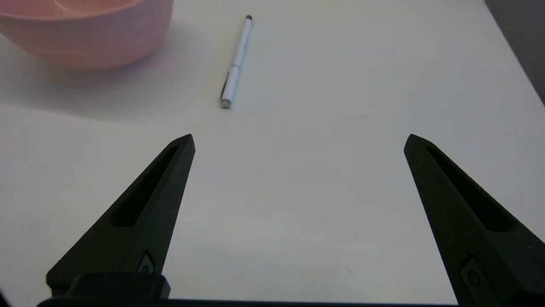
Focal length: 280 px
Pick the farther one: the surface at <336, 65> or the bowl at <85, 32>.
The surface at <336, 65>
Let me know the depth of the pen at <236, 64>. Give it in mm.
Around 269mm
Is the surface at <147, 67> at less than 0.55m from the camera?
Yes
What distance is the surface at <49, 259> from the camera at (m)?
Around 0.161m
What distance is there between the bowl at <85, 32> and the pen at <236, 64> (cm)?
Around 12.3cm
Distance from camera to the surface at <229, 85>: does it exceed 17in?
No
